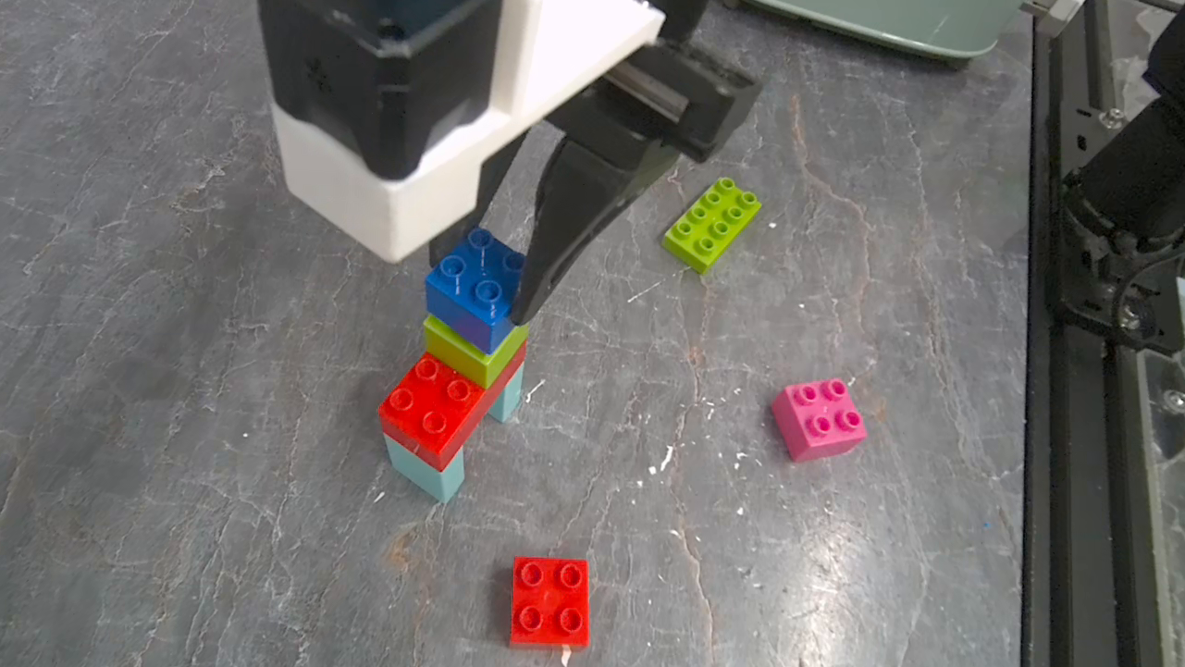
Prompt: Depth reading at the long lime brick near (727, 206)?
(a) 74.7 cm
(b) 38.3 cm
(c) 10.1 cm
(d) 19.6 cm
Response: b

Prompt: width of the pink brick near (820, 422)?
(a) 3.7 cm
(b) 9.2 cm
(c) 2.4 cm
(d) 5.8 cm
Response: a

Prompt: The blue brick near (475, 283) — how wide is it in reality?
(a) 3.1 cm
(b) 6.6 cm
Response: a

Prompt: Checking: how far is the pink brick near (820, 422) from my camera right now?
(a) 47.2 cm
(b) 30.4 cm
Response: b

Prompt: Report the point-to-point distance between the blue brick near (475, 283) and the pink brick near (820, 422).
(a) 39.4 cm
(b) 57.1 cm
(c) 18.7 cm
(d) 27.1 cm
Response: c

